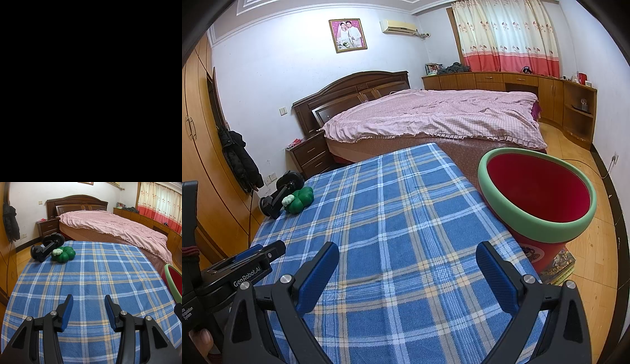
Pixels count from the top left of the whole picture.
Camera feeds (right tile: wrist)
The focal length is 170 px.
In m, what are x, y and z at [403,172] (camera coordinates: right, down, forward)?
(-0.007, -0.051, 0.398)

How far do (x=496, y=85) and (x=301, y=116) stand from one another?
9.717 feet

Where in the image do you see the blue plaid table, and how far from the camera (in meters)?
(395, 213), 0.293 meters

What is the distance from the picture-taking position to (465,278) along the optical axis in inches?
6.84

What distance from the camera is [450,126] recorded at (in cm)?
80.7

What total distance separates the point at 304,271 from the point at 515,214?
0.23 m

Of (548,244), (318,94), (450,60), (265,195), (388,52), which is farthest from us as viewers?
(450,60)

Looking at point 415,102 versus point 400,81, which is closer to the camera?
point 415,102

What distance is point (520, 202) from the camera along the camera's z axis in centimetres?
36.8

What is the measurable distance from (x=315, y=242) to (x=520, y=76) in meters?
3.17

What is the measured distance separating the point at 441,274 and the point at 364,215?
0.18 metres

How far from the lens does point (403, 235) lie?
25.0 cm

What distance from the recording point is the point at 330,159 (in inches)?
71.68

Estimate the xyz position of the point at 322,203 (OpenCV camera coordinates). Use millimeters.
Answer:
(-202, 20, 378)

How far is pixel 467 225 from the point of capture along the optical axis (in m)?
0.23

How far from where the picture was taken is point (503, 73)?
6.408 ft

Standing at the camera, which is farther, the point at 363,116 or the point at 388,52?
the point at 388,52

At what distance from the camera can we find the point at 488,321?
12.5cm
